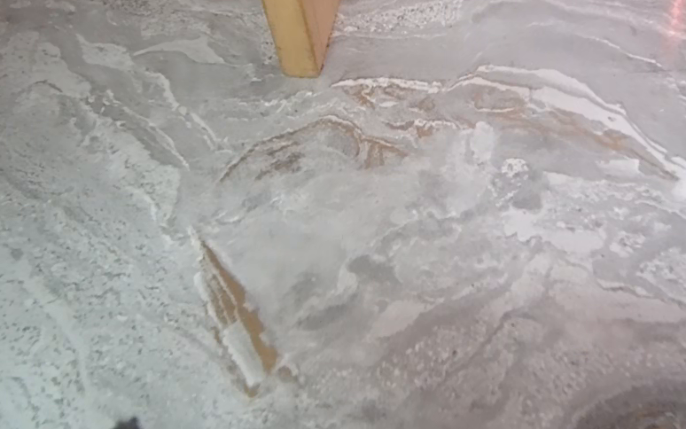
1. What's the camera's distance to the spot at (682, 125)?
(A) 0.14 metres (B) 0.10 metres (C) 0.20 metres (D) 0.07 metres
C
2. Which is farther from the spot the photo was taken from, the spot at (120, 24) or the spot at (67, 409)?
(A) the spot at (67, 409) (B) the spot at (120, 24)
B
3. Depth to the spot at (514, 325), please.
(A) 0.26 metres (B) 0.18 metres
B
